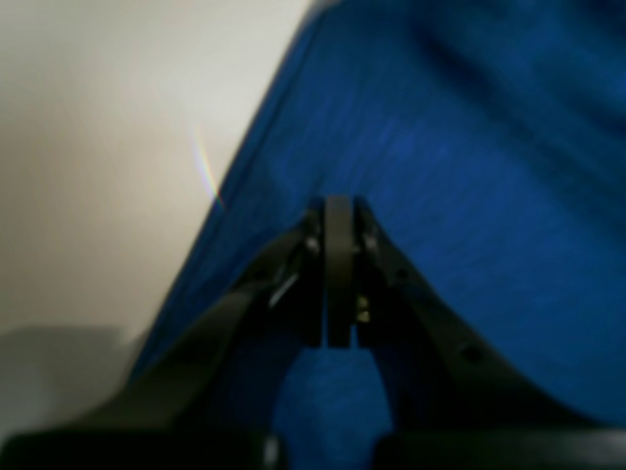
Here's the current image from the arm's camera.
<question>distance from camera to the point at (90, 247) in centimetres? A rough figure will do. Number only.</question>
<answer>13</answer>
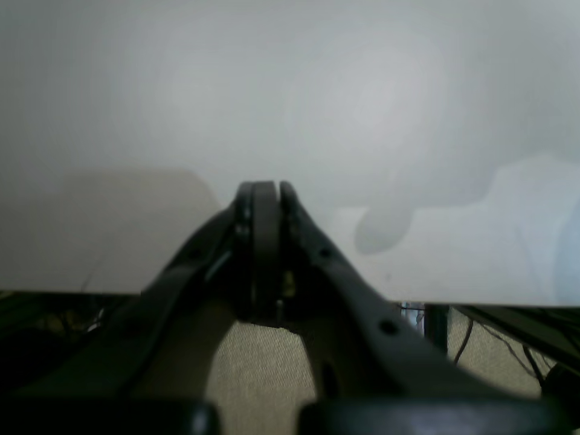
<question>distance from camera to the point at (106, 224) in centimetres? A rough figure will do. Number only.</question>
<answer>13</answer>
